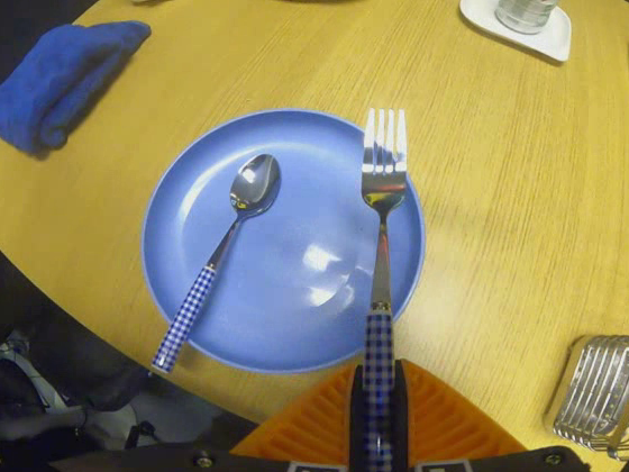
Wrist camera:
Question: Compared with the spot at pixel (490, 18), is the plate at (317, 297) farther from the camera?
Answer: no

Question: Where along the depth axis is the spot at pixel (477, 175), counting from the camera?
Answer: 27.7 cm

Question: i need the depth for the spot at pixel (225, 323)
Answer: 25.6 cm

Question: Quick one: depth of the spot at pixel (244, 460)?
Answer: 7.2 cm

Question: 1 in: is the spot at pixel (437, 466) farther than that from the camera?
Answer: yes

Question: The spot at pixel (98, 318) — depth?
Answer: 28.1 cm

